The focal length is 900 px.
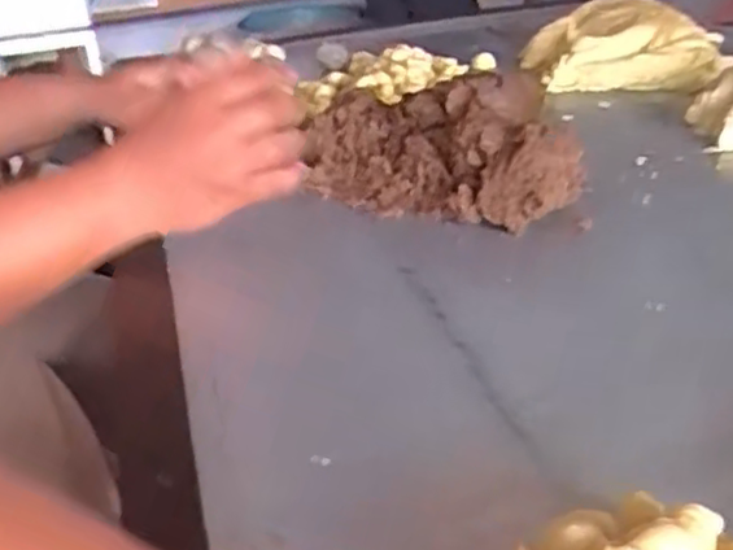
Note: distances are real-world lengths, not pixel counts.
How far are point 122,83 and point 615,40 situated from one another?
505 millimetres

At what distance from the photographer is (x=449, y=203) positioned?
0.66 metres

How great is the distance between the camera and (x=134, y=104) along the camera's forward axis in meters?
0.87

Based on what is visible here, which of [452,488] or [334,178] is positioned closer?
[452,488]

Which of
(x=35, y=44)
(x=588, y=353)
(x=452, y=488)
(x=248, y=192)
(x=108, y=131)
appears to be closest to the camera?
(x=452, y=488)

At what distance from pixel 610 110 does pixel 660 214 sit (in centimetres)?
29.3

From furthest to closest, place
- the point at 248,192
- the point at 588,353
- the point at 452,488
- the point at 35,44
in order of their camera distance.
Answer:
the point at 35,44 → the point at 248,192 → the point at 588,353 → the point at 452,488

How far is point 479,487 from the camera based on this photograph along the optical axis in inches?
15.98

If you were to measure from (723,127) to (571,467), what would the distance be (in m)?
0.43

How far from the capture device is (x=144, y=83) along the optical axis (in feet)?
2.84

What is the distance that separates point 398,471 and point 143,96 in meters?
0.56

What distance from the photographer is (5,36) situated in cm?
246.1

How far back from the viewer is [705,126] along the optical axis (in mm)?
761

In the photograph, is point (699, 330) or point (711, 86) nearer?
point (699, 330)

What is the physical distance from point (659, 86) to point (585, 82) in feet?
0.25

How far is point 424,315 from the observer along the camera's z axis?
54.0 centimetres

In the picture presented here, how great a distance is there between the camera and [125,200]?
56.7 cm

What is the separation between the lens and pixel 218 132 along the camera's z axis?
0.60 metres

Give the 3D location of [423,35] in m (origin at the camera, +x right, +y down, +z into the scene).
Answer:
(0.075, -0.316, 1.185)

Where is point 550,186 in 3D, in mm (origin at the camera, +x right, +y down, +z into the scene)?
(129, -62, 627)

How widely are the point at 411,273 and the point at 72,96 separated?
19.45 inches

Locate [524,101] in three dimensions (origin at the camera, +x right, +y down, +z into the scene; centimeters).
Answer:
(12.3, -13.4, 69.4)
